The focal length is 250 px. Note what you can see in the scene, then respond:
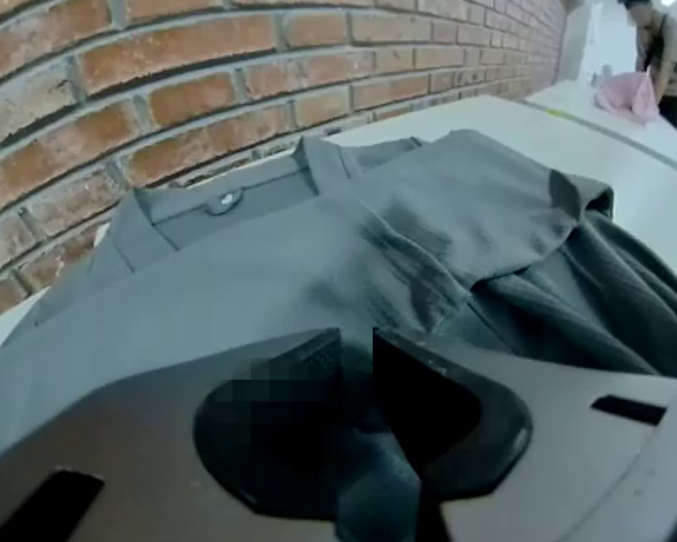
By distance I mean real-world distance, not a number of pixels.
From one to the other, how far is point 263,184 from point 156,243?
113 mm

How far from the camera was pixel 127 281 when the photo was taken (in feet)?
0.536

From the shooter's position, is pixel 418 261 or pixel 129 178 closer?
pixel 418 261

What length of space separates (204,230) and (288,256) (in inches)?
3.95

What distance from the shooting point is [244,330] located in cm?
12.6

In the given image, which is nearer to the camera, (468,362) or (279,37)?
(468,362)

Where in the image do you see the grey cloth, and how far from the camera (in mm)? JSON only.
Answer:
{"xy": [311, 270], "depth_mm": 146}

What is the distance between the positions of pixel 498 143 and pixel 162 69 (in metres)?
0.390

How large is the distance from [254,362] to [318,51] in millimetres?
389

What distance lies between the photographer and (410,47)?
35.5cm

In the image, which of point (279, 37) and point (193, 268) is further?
point (279, 37)

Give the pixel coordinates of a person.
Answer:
(664, 51)

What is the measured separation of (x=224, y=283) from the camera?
0.476ft

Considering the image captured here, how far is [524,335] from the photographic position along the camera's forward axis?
0.381 feet

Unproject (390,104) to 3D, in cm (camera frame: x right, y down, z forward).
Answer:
(10.3, -32.6, 41.9)

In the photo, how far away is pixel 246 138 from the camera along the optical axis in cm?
29.9

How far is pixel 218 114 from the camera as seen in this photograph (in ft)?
0.840

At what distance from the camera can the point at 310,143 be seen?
0.820 feet

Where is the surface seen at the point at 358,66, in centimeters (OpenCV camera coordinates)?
(3.0, -33.2, 32.3)
